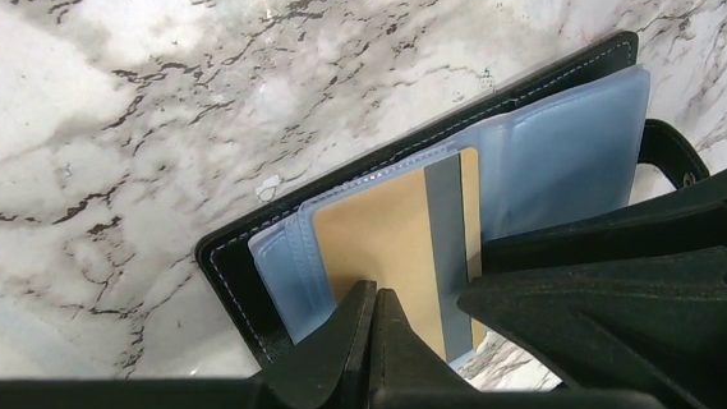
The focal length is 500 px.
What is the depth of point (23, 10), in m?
0.084
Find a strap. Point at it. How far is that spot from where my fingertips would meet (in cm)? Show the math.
Where the fingertips would meet: at (371, 300), depth ≈ 14.9 cm
Strap: at (666, 148), depth ≈ 19.0 cm
Ahead = object depth - fingertip depth = 19.0 - 14.9 = 4.1 cm
Right of the fingertips ≈ 11.1 cm
Down from the fingertips ≈ -5.3 cm
Distance = √(ahead² + right² + down²) = √(4.1² + 11.1² + (-5.3)²) = 13.0 cm
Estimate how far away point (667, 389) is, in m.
0.147
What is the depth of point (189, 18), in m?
0.098
